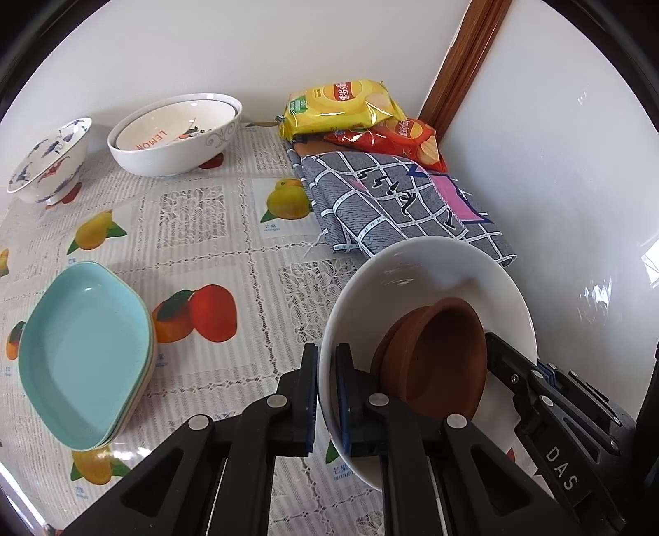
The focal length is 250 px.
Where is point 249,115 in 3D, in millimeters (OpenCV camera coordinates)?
(-141, -318, 379)

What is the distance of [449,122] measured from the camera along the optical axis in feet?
1.47

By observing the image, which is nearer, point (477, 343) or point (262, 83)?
point (477, 343)

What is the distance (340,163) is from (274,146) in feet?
0.45

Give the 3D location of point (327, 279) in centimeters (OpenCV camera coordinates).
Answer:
(0.2, -0.7, 24.5)

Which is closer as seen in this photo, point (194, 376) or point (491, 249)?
point (194, 376)

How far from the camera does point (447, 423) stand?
63 mm

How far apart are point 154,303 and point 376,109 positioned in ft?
1.19

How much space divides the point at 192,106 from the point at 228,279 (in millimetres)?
318

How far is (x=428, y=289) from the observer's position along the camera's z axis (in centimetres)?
13.0

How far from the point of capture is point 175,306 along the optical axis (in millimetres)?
195

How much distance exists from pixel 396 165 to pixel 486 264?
0.773 ft

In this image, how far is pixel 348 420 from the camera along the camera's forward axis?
0.229 ft

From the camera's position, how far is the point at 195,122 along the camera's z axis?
30.4cm

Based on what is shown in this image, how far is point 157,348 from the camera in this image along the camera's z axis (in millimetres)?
173

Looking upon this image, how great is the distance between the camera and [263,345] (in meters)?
0.20

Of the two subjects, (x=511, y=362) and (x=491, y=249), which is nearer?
(x=511, y=362)

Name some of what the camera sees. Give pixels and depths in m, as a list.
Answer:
- counter (231, 256): 0.233 m
